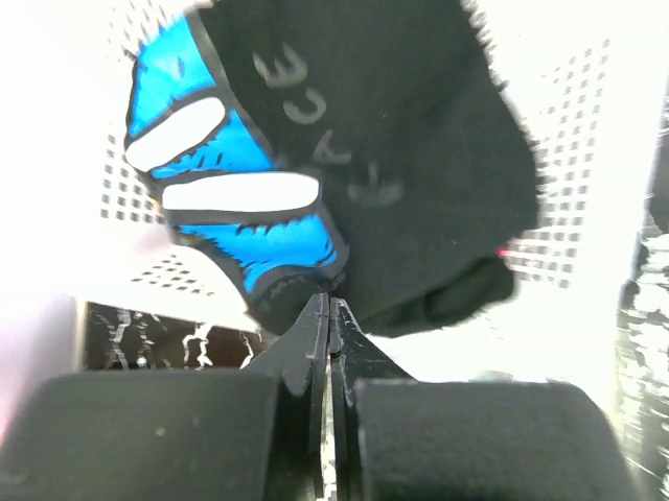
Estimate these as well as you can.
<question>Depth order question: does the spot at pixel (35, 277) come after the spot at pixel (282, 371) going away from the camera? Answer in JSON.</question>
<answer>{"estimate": true}</answer>
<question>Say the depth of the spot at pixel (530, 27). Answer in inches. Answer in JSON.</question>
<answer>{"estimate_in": 11.3}</answer>
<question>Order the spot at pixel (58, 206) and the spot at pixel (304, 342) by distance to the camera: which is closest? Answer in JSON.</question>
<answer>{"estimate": "spot at pixel (304, 342)"}</answer>
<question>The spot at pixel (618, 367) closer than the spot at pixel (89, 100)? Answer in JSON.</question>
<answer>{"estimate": false}</answer>
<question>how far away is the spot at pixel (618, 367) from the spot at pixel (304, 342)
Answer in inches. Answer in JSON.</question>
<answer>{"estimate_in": 14.3}</answer>
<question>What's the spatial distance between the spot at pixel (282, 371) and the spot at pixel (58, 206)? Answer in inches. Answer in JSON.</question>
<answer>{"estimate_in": 9.6}</answer>
